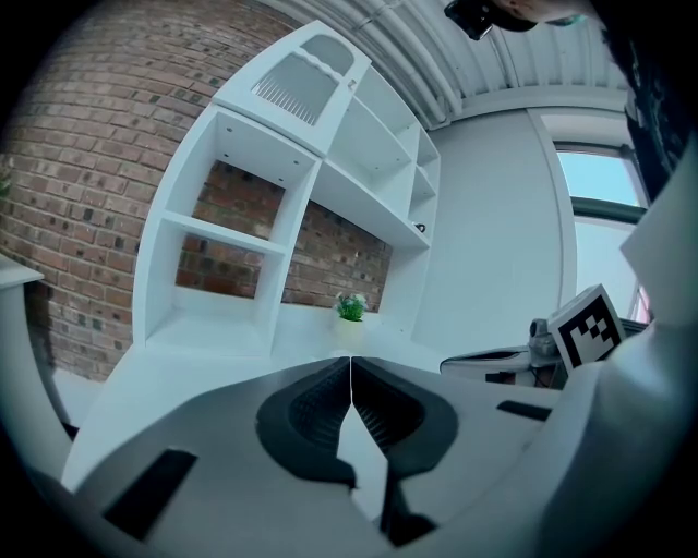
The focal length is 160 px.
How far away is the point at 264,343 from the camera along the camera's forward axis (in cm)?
34.3

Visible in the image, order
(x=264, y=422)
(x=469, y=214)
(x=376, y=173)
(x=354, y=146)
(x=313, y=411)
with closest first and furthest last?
1. (x=264, y=422)
2. (x=313, y=411)
3. (x=354, y=146)
4. (x=376, y=173)
5. (x=469, y=214)

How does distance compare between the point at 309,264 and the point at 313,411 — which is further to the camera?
the point at 309,264

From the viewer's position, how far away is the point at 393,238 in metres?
0.83

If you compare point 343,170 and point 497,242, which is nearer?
point 343,170

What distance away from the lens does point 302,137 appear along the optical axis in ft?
0.99

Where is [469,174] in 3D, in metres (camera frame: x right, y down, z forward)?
(0.901, -0.773, 0.948)

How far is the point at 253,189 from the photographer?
51.8 centimetres

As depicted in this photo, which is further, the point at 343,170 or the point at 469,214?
the point at 469,214

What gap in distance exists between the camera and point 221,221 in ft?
1.54

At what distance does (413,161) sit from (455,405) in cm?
86.4

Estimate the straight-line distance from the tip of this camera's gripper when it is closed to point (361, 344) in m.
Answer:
0.53

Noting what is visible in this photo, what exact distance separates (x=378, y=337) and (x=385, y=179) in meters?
0.76

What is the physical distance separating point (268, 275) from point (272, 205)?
13.03 inches

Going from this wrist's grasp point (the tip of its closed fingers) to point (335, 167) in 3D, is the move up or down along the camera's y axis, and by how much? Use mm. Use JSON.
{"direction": "up", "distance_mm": 349}

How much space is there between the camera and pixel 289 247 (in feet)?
1.13

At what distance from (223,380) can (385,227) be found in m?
0.75

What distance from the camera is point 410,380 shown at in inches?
2.82

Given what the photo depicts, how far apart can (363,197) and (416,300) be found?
0.57m

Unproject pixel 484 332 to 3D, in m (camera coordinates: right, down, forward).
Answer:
(0.785, 0.318, 0.768)

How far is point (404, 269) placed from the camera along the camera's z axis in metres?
0.90

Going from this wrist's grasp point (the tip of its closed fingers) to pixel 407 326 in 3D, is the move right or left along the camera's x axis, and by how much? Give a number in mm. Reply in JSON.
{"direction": "right", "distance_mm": 299}

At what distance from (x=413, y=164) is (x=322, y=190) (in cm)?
46.0

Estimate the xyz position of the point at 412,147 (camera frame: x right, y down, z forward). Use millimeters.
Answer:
(305, -625, 637)

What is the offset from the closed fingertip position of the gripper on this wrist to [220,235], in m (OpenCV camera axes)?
(-0.261, -0.137, 0.164)

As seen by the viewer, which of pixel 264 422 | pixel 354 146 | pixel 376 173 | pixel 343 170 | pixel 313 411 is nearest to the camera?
pixel 264 422

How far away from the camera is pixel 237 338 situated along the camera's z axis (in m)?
0.35
